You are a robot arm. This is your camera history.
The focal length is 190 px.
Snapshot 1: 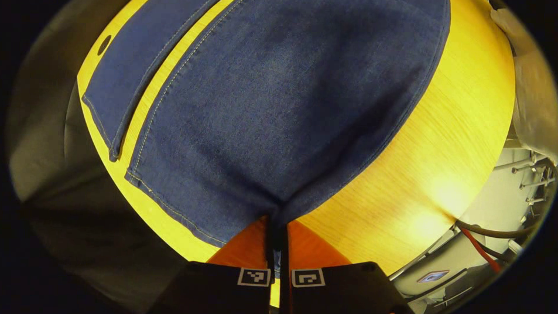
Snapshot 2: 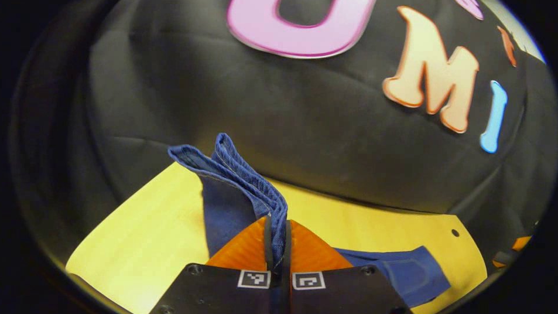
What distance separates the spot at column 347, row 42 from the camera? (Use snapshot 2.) 26cm
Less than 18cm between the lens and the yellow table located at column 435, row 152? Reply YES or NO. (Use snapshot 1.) YES
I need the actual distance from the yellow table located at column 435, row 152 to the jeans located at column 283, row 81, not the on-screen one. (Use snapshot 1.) 12cm
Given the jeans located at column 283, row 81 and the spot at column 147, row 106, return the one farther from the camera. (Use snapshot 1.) the spot at column 147, row 106
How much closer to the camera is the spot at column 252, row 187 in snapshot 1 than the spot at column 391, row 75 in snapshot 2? 15cm
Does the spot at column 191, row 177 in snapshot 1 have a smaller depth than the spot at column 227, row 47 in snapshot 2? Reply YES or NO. YES
